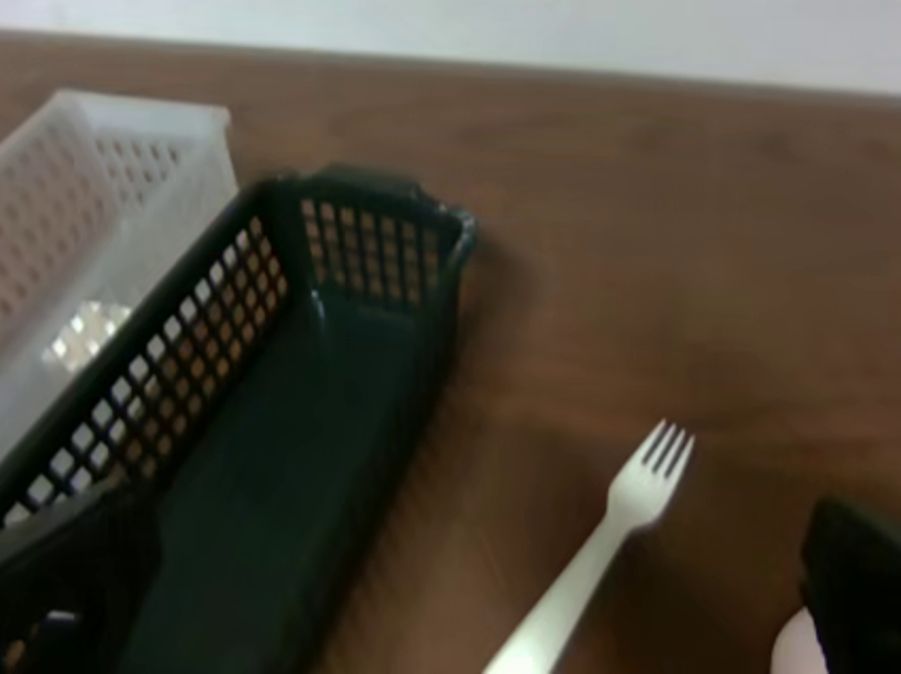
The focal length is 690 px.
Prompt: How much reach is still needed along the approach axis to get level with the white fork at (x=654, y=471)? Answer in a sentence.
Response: It's 19.5 cm.

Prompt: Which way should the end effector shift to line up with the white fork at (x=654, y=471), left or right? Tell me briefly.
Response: right

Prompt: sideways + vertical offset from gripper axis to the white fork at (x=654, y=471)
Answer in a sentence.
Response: Move 8.5 cm to the right and 14.7 cm down.

